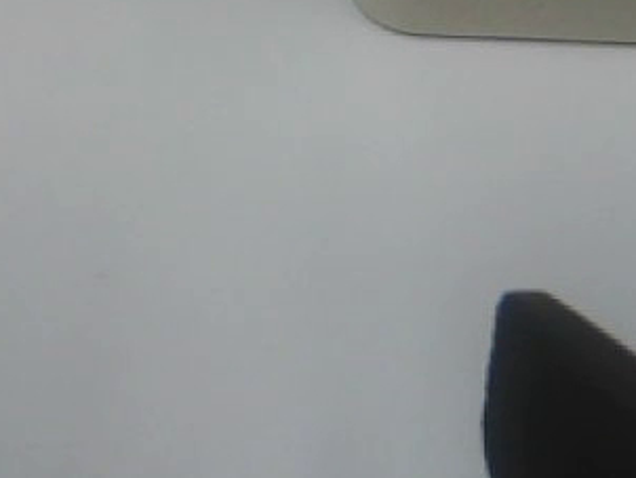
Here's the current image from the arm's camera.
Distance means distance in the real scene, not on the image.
How far is the point at (x=350, y=49) located from the point at (x=268, y=184)?
=> about 3.1 inches
The point at (x=569, y=236) is how far from the camera?
=> about 16.4 inches
Is the distance from the camera to the point at (x=538, y=399) greater than the distance to the point at (x=93, y=47)? Reply YES or NO.
=> NO
